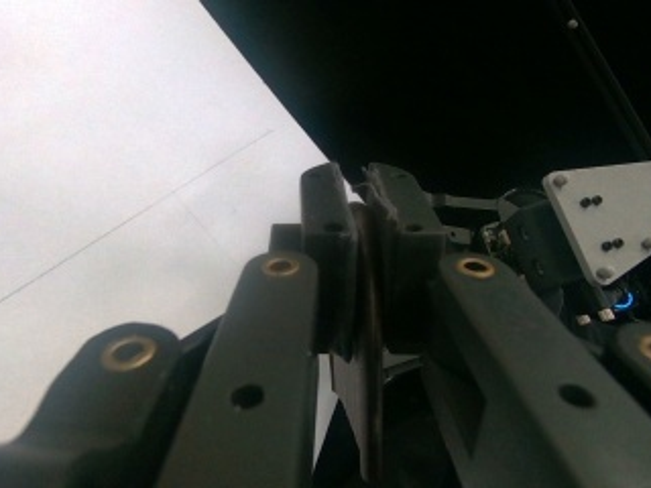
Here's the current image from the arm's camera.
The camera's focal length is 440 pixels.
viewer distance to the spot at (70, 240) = 24.5 cm
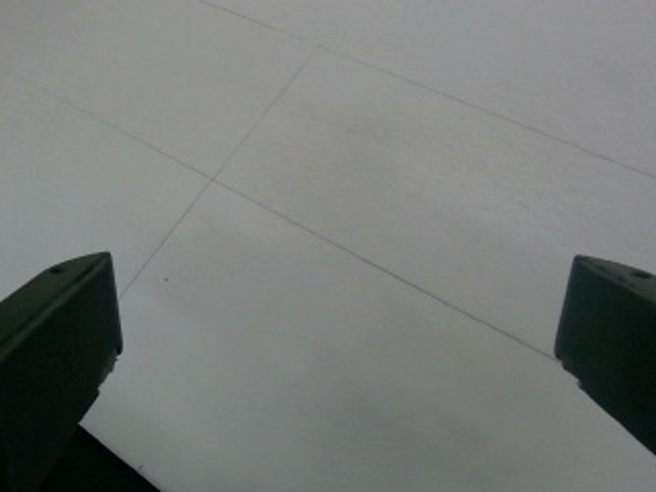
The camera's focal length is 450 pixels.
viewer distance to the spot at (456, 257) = 18.3 cm
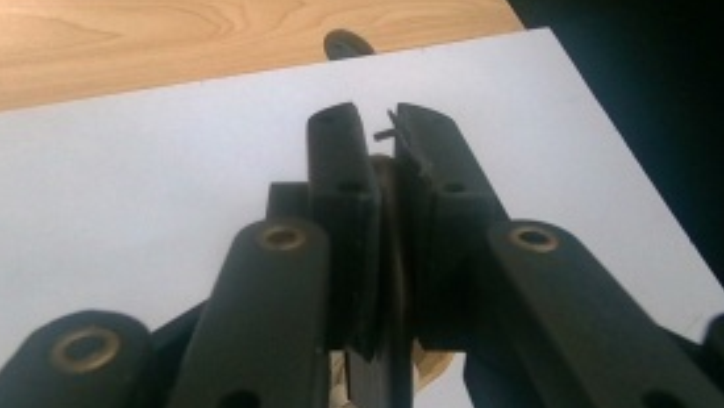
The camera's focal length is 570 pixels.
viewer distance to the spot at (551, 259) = 7.6 cm
